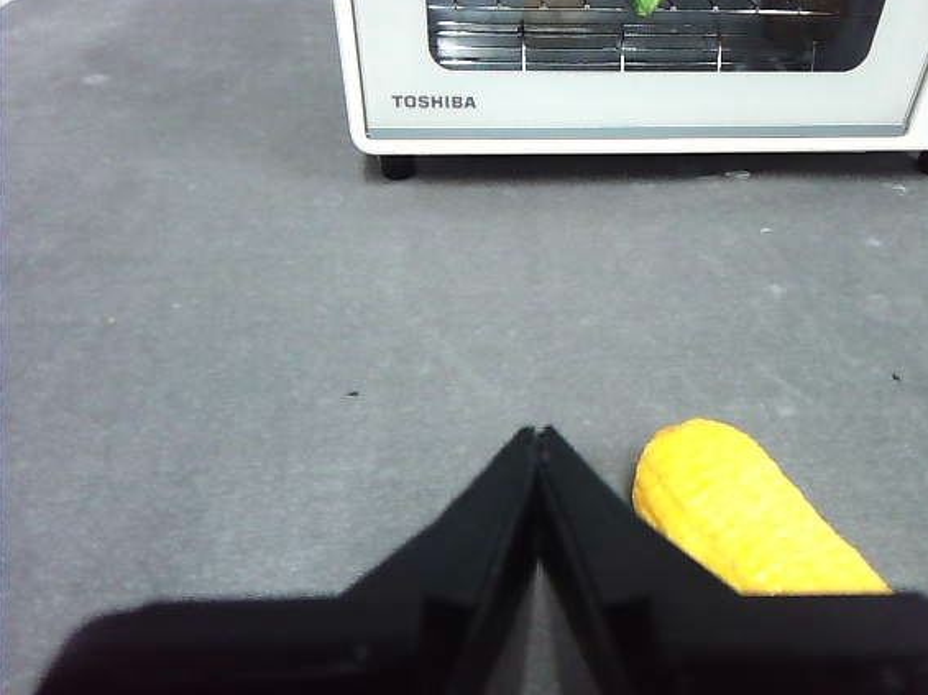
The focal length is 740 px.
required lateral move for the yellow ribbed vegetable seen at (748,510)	right
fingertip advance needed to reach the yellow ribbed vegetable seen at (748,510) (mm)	61
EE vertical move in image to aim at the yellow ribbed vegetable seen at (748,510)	down
